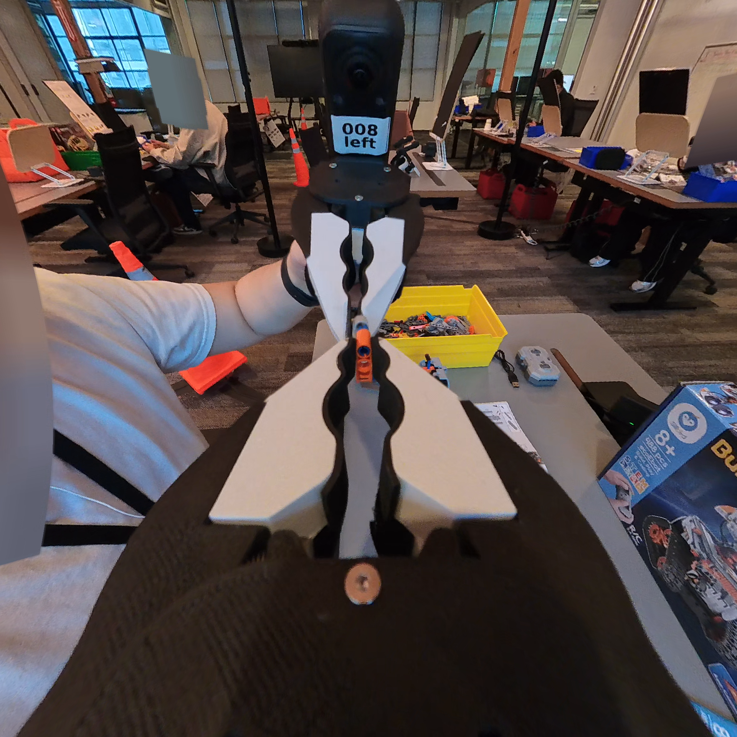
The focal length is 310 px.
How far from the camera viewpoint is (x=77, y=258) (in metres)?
2.846

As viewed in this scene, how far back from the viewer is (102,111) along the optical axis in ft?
9.963

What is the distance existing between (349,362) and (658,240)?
3.043m

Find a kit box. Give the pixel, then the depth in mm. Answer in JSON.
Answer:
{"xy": [678, 478], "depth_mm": 365}

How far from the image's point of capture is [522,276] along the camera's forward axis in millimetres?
2578

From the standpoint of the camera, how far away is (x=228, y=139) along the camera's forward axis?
9.090 feet

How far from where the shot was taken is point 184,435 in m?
0.388

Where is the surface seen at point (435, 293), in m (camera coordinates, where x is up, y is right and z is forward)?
(0.193, 0.171, 0.790)

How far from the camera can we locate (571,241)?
9.936 feet

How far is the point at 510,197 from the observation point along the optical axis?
3.633m

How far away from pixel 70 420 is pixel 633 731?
15.01 inches

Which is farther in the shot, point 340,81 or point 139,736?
point 340,81

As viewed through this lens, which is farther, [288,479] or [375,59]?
[375,59]

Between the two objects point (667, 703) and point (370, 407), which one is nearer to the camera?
point (667, 703)

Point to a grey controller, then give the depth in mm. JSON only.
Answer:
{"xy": [536, 365], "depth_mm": 665}

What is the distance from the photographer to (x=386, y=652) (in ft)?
0.141

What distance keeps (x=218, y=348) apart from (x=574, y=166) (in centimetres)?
304.0

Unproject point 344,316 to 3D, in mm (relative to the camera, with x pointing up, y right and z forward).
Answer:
(29, -13, 170)

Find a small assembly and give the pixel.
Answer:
[434,365]

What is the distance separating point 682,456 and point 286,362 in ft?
5.495
